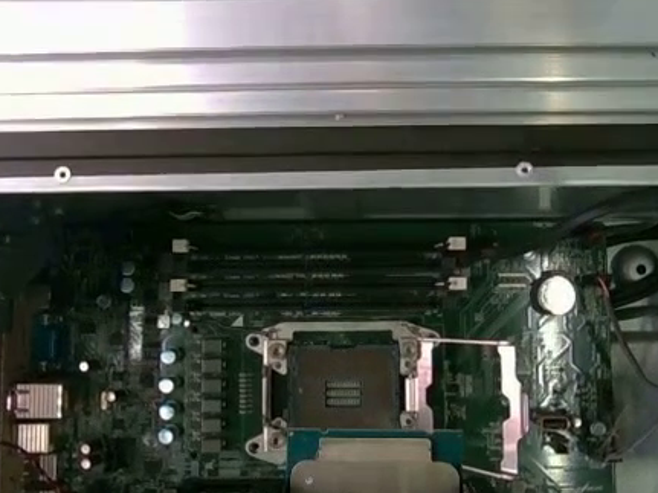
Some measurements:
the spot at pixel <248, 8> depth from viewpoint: 14 in
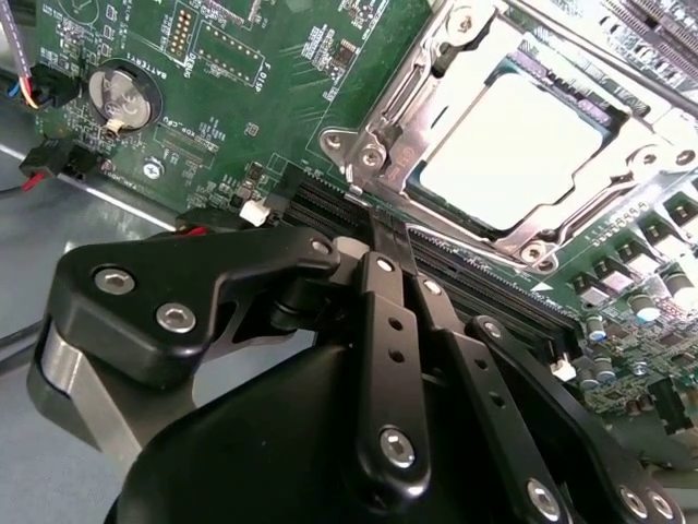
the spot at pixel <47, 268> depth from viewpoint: 5 in
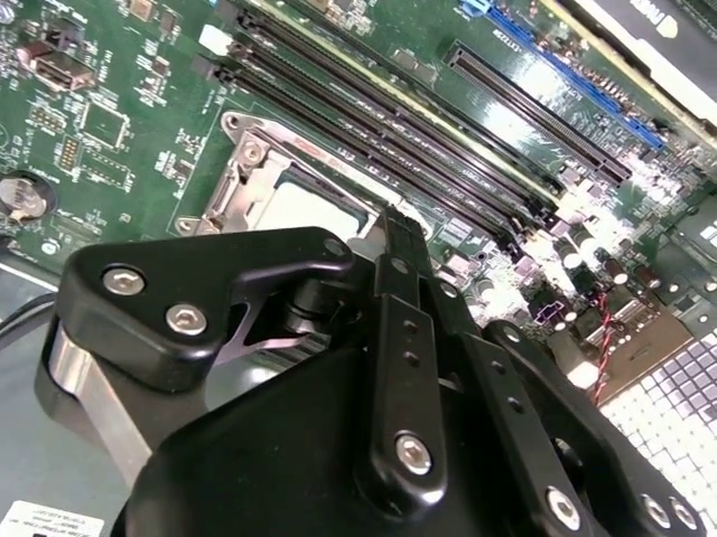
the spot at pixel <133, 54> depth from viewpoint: 6 in
